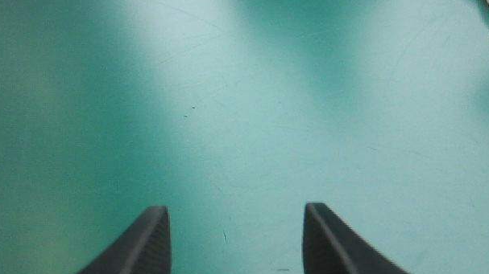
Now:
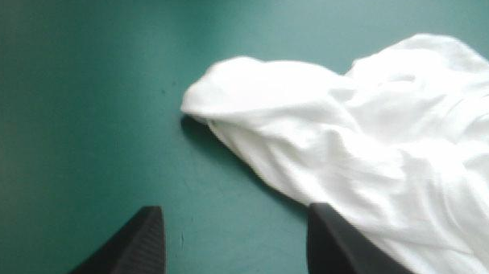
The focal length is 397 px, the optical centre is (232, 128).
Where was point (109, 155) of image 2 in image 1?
[148, 177]
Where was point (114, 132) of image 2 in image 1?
[149, 158]
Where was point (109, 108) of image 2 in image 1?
[141, 139]
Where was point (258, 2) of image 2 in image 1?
[256, 28]
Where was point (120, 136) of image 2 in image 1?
[154, 160]
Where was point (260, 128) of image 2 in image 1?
moved
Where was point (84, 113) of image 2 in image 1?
[120, 148]
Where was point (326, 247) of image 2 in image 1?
on the gripper
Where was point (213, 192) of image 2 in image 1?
[245, 191]
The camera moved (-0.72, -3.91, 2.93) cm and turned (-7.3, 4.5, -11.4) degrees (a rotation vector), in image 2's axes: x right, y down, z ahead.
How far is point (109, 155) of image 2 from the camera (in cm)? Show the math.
In image 1: (148, 177)
Lens distortion: small
Corrected for the turn = (148, 177) rotated by (7.3, -4.5, 11.4) degrees = (112, 106)
Shift in y = 106 − 155 = -49 px
Pixels from centre = 106 − 128 = -22 px
Depth = (focal length × move down − pixels from centre × move ahead) / shift = (397 × (-3.91) − (-22) × 2.93) / (-49) = (-1552.27 − (-64.46)) / (-49) = -1487.81 / (-49) = 30.4 cm
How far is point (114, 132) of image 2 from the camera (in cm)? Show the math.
In image 1: (149, 158)
Lens distortion: small
Corrected for the turn = (149, 158) rotated by (7.3, -4.5, 11.4) degrees = (117, 87)
Shift in y = 87 − 132 = -45 px
Pixels from centre = 87 − 128 = -41 px
Depth = (focal length × move down − pixels from centre × move ahead) / shift = (397 × (-3.91) − (-41) × 2.93) / (-45) = (-1552.27 − (-120.13)) / (-45) = -1432.14 / (-45) = 31.8 cm
